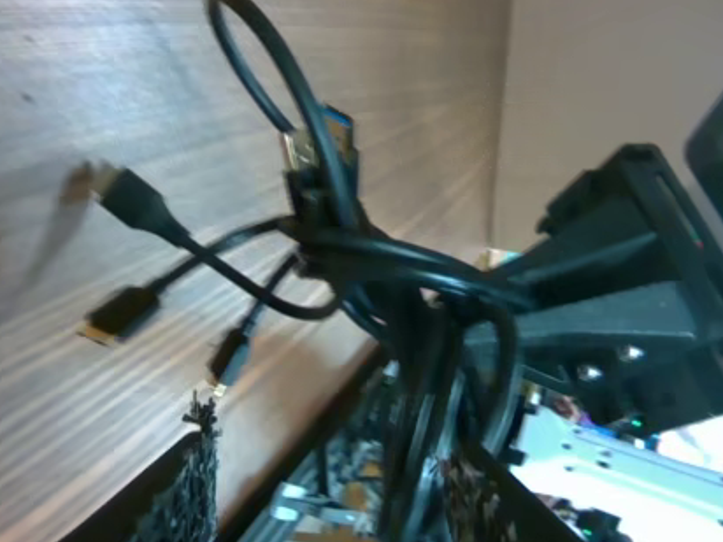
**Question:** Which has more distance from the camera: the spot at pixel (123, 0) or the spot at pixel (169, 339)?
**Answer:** the spot at pixel (169, 339)

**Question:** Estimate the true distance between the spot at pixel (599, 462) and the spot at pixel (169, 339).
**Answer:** about 0.348 m

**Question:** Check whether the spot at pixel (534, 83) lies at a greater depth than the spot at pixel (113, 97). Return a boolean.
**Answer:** true

